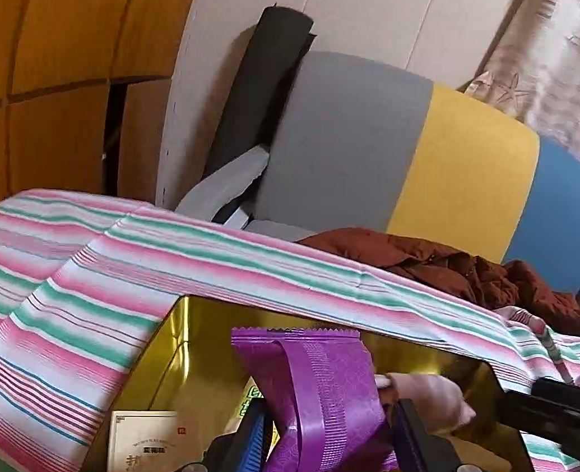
Is the spot at pixel column 196, row 156 less than 960 millimeters from the camera?
no
Checking: how far is the spot at pixel column 203, row 155 from the spot at pixel column 223, row 198?
739 millimeters
How far apart, point to point, are the spot at pixel column 92, row 178 and the spot at pixel column 389, row 466?
1063 millimeters
the depth at the spot at pixel column 223, row 198?
654 millimeters
Compute the norm of the vector from the spot at pixel column 149, row 275 to the spot at pixel column 196, row 156.
1054 millimeters
